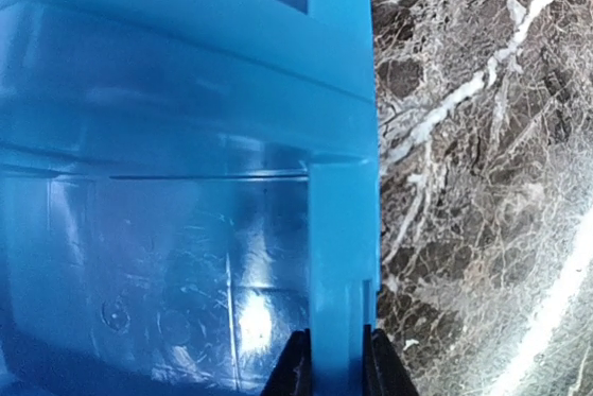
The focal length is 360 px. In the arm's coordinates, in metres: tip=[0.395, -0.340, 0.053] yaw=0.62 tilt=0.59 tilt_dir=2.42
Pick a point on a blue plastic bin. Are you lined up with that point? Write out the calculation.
Blue plastic bin: at (189, 195)
Spot straight below the gripper: (339, 345)
Gap right in the image ≈ -0.059 m
Gap up in the image ≈ 0.045 m
Image right, in the arm's axes = (cos(yaw), sin(yaw)) = (cos(0.62), sin(0.62)) = (0.814, 0.581)
Image up, in the arm's axes = (-sin(yaw), cos(yaw)) = (-0.581, 0.814)
Move = gap right × image right + gap up × image up = -0.059 × (0.814, 0.581) + 0.045 × (-0.581, 0.814) = (-0.074, 0.002) m
Target = tip + move = (0.395, -0.340) + (-0.074, 0.002) = (0.321, -0.338) m
Distance to move = √((-0.074)² + 0.002²) = 0.074 m
Lined up (within 0.02 m)? 0.074 ≥ 0.02, so no
